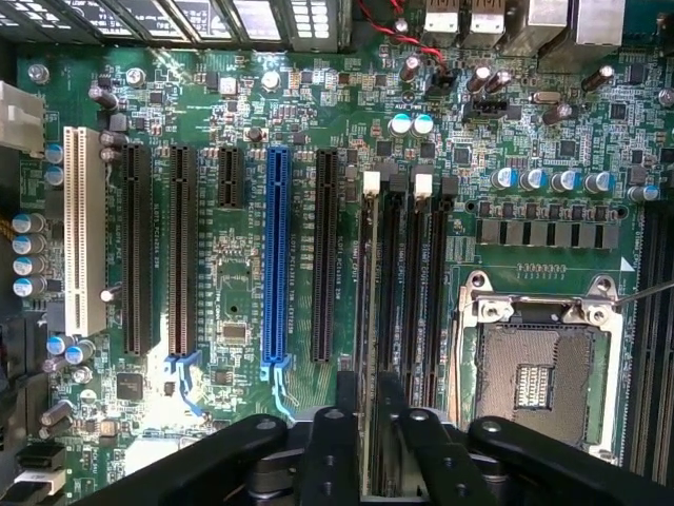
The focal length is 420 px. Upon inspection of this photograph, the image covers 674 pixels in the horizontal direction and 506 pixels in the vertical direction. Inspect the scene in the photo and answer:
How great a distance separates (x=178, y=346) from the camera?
18.0 cm

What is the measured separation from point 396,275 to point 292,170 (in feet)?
0.209

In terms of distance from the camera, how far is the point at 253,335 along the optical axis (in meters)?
0.185

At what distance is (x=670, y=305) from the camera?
0.581 feet

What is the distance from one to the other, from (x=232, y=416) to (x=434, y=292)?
0.107 meters

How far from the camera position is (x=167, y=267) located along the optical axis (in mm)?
181

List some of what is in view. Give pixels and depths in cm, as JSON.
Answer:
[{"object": "bare CPU socket", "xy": [533, 381], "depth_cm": 18.3}, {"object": "motherboard", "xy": [242, 316], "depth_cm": 18.5}, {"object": "ram", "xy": [369, 316], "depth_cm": 18.1}]

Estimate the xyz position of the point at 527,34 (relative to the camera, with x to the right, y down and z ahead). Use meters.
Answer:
(0.072, -0.084, 0.154)

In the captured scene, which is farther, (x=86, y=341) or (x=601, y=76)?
(x=86, y=341)

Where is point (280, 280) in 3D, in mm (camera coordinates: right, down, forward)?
(-23, 10, 175)

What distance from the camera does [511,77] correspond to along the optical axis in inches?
6.42

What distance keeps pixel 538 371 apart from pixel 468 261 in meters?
0.058

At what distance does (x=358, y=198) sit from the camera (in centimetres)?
17.9

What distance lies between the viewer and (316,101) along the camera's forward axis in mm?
177

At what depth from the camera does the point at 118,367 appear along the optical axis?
187 millimetres

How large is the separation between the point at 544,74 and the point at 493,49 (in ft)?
0.081

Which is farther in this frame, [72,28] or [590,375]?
[590,375]
